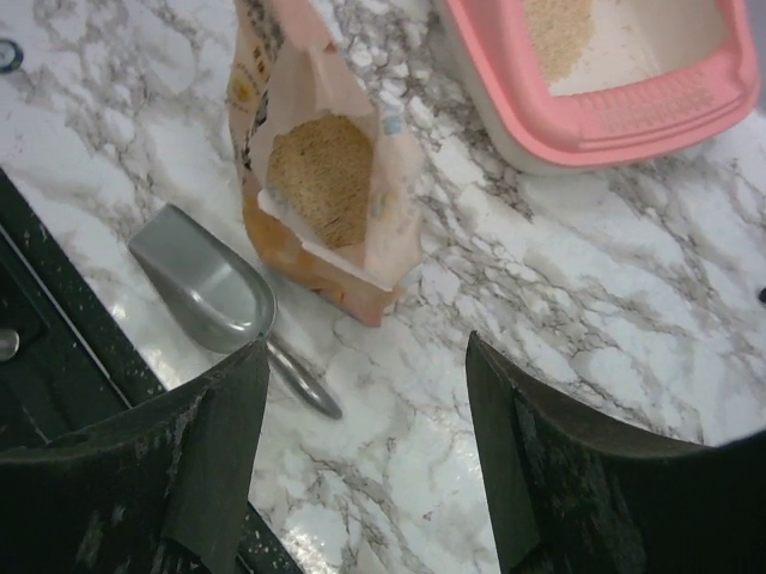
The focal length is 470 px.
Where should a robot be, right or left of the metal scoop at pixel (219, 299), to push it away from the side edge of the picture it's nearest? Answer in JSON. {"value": "left"}
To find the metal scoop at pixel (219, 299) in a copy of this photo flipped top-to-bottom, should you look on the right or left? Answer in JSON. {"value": "left"}
